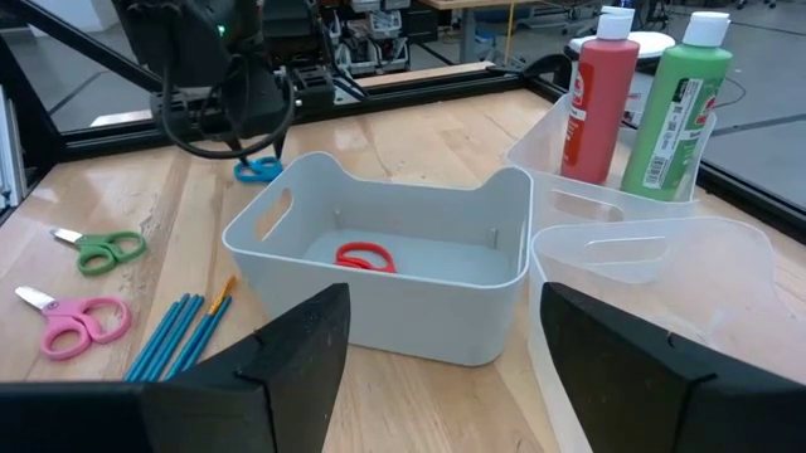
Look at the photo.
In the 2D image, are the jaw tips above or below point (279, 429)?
Above.
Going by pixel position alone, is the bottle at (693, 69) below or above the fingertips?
Above.
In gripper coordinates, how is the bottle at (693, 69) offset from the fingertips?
Right 21.8 cm; up 6.1 cm; forward 25.2 cm.
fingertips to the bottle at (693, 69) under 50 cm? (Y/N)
Y.
